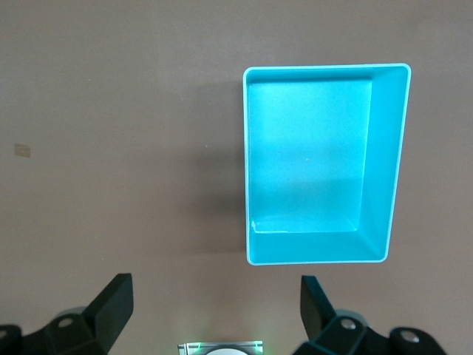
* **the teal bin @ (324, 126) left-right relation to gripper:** right
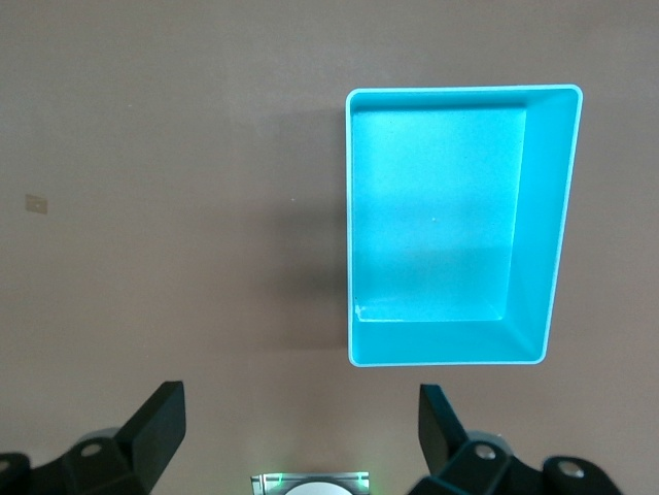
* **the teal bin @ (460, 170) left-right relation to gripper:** right
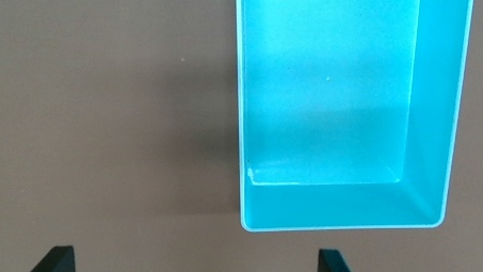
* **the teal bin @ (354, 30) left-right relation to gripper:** right
